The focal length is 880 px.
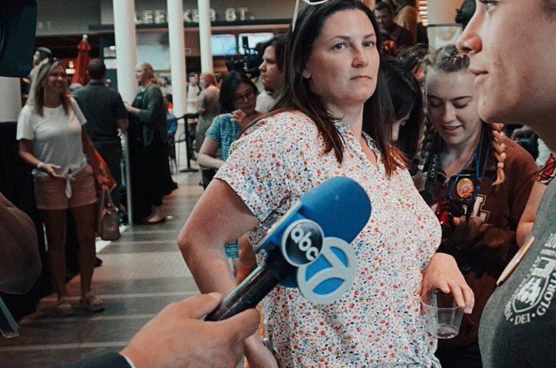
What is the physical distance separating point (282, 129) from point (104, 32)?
2634cm

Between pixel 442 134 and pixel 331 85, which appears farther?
pixel 442 134

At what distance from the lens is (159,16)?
27847 mm

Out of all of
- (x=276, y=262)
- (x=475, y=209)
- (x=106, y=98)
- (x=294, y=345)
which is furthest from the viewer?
(x=106, y=98)

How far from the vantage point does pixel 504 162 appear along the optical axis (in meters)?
3.02

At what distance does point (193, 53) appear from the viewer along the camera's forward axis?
29427 millimetres

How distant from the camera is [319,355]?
2114mm

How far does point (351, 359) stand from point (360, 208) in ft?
3.46

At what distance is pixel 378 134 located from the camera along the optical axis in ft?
8.16

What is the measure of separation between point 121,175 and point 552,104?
936 cm

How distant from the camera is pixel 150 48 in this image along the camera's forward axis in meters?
27.9

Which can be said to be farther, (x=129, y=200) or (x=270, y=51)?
(x=129, y=200)

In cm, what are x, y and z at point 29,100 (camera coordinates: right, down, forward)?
(-180, -61, 637)

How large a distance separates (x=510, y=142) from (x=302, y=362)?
4.52 ft

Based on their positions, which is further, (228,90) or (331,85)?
(228,90)

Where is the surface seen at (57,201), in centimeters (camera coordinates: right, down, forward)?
(-161, 12, 643)

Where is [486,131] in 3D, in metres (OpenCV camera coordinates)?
(0.73, -0.18, 3.08)

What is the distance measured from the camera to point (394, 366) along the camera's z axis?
7.03 feet

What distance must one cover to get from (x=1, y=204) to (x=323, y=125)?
2.75 ft

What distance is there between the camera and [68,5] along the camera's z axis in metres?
29.0

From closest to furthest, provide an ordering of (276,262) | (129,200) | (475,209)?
(276,262)
(475,209)
(129,200)

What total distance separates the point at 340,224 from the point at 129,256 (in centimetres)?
791

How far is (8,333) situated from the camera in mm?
1894
